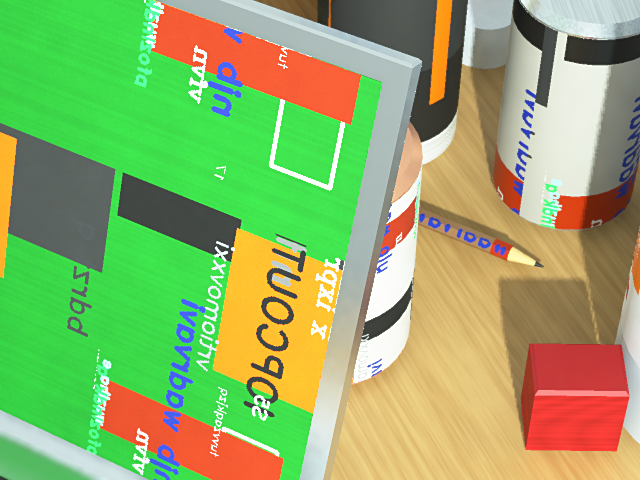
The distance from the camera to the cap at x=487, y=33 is thirty-three inches.
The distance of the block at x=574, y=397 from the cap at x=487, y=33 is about ten inches.
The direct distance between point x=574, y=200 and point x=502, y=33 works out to five inches.
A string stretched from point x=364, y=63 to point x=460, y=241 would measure nine inches.
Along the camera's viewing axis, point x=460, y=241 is thirty inches out.
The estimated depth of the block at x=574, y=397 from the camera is twenty-six inches.
